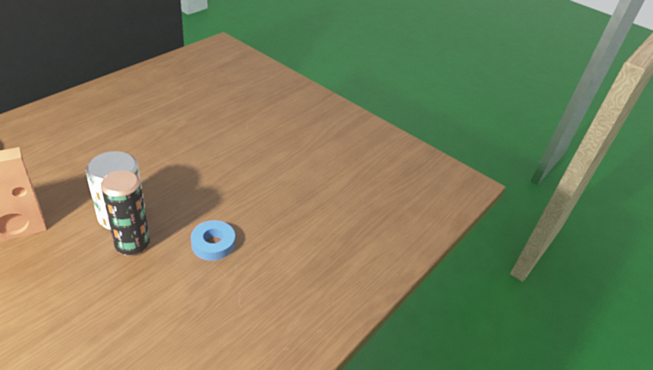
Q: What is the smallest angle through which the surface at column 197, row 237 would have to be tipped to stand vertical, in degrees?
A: 90 degrees
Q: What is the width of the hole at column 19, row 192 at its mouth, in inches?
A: 0.7 inches
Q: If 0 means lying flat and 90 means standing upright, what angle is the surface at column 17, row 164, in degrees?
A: 90 degrees
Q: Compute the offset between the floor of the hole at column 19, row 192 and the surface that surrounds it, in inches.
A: 0.2 inches
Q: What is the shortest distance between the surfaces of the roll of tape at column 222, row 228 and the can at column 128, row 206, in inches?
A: 2.5 inches
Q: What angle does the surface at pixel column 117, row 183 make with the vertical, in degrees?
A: 90 degrees
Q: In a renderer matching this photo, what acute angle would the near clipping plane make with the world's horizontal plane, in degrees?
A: 48 degrees
